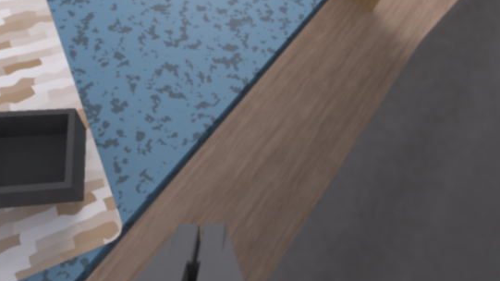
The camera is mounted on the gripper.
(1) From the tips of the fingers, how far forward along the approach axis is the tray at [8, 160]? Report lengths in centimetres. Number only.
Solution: 25.2
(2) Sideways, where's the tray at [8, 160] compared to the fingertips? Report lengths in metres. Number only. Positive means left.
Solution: +0.206
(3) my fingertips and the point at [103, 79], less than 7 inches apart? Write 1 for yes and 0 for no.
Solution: 0
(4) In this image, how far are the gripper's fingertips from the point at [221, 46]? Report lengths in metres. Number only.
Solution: 0.373
